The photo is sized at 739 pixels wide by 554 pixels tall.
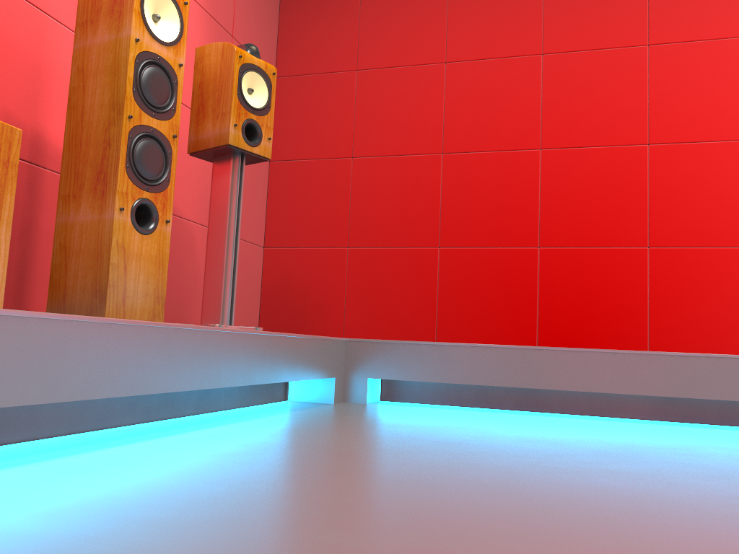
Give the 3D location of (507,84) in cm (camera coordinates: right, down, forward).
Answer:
(71, -100, 330)

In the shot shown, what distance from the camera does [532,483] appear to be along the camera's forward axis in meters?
1.10

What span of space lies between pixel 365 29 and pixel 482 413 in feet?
7.54

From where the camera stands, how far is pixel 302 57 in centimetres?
368

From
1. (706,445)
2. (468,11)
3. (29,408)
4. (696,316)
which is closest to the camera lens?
(29,408)

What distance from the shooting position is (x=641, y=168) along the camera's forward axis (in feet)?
10.1

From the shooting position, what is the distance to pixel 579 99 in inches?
126

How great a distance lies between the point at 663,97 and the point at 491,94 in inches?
32.5

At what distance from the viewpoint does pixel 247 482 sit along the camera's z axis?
1.00 meters

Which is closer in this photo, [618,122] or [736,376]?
[736,376]

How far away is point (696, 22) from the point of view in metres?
3.07

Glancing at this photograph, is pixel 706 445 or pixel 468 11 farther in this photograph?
pixel 468 11

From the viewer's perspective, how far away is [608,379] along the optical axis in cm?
226

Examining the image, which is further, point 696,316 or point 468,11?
point 468,11

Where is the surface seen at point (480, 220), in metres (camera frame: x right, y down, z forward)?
(0.57, -0.29, 3.26)

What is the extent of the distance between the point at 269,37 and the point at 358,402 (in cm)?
223

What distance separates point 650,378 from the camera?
7.27 ft

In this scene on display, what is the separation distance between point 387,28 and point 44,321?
9.62ft

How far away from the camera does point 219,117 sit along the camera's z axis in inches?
88.5

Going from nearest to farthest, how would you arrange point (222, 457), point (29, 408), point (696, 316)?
point (222, 457) < point (29, 408) < point (696, 316)

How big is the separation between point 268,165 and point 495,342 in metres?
1.61

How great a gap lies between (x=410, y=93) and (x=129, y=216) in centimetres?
213

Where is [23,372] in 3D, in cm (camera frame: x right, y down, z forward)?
(-56, 15, 104)
